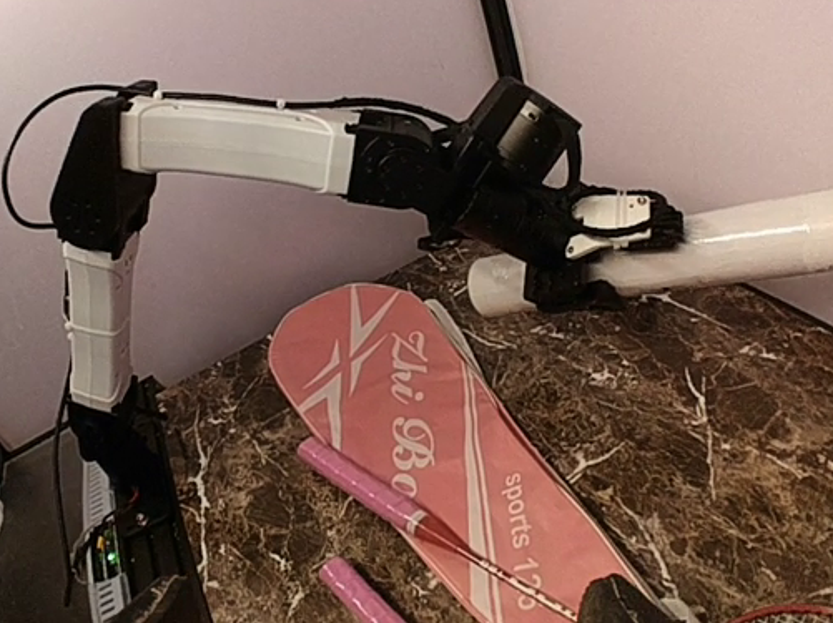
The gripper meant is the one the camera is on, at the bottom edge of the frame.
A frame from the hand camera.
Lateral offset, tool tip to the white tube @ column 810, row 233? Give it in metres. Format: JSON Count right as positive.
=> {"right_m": 0.32}
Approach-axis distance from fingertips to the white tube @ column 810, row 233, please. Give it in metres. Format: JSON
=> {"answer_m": 0.28}
